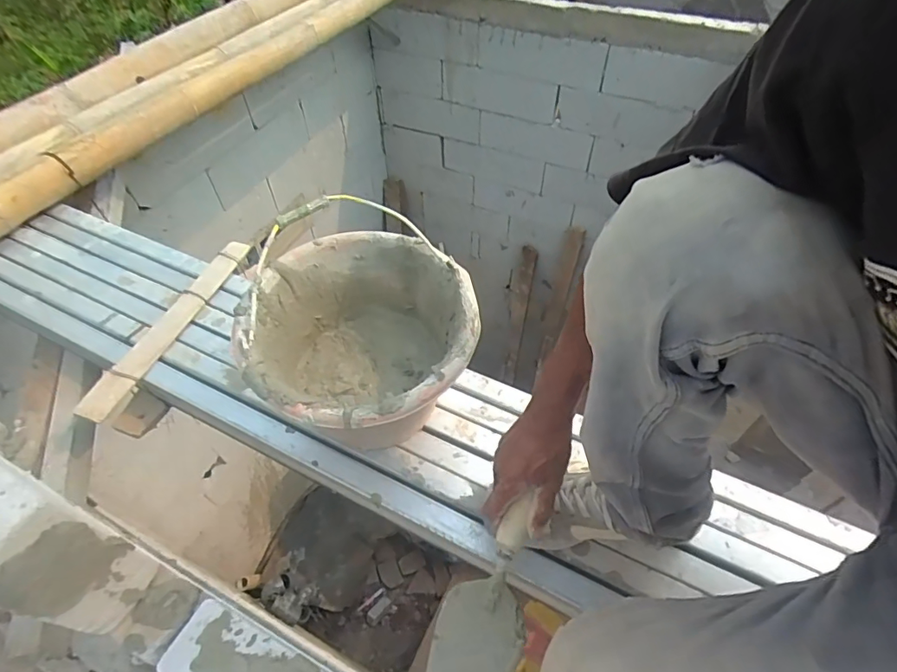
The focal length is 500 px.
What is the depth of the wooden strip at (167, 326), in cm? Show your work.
Opposite edges: (235, 241), (89, 420)
True size: about 38.0 cm
Size in the image = sqrt((235 - 89)^2 + (420 - 241)^2) = 231 px
Depth = focal length * true size / size in the image = 500 * 38.0 / 231 = 82.3 cm
